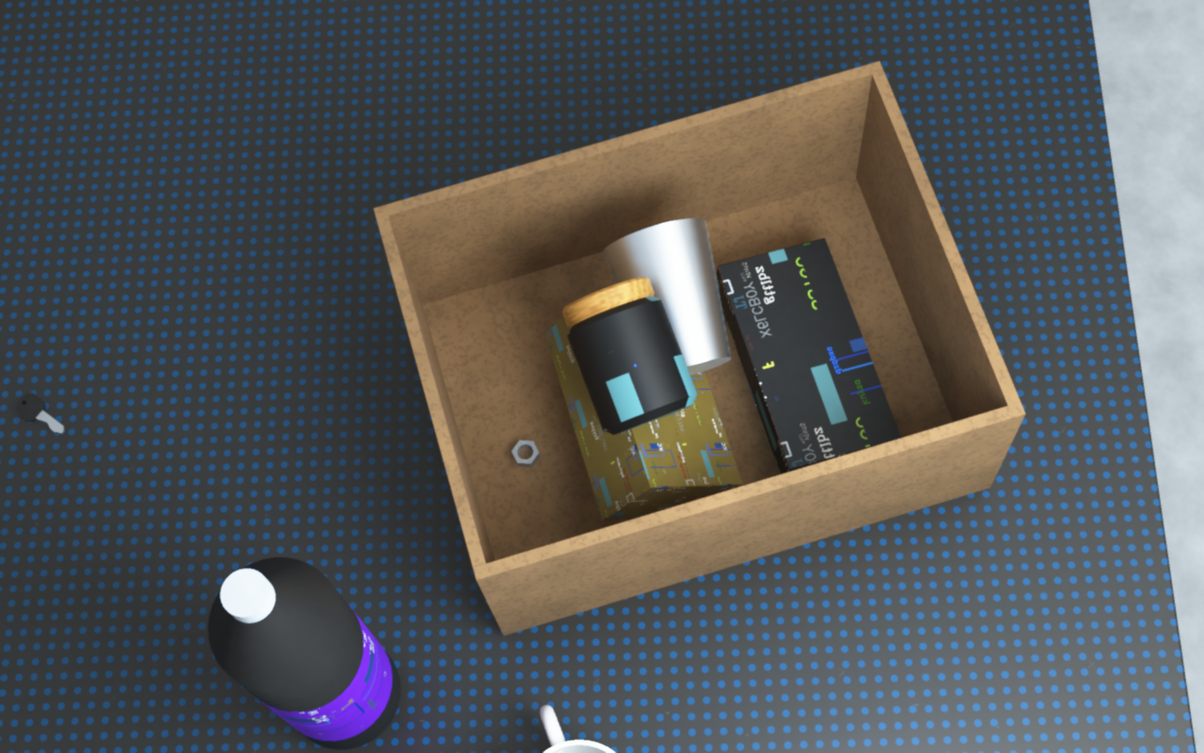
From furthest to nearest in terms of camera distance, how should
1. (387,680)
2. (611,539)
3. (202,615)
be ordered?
(202,615), (387,680), (611,539)

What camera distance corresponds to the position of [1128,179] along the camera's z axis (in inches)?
90.62

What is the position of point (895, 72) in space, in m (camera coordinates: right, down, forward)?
(0.255, -0.264, 1.532)

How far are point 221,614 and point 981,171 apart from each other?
2.460ft

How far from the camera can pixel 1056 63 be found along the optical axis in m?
1.53

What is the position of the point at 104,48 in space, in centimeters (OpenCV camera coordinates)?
(-44.8, -29.5, 158.9)

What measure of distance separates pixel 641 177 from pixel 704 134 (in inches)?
2.56

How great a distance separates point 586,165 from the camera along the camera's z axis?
1.34 metres

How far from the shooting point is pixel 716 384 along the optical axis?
1.43 m

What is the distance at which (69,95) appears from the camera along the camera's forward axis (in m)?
1.57

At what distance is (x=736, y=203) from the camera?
4.835ft

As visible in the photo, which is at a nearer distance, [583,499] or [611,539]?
[611,539]

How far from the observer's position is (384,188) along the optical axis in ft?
4.99

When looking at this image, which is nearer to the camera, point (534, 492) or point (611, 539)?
point (611, 539)

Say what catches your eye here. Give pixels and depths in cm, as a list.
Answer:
- nut (522, 446): 141.8 cm
- key (37, 412): 146.0 cm

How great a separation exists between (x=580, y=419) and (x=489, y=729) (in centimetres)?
24.7

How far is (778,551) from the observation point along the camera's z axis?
1.38 m

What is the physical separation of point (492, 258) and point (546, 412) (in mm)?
133
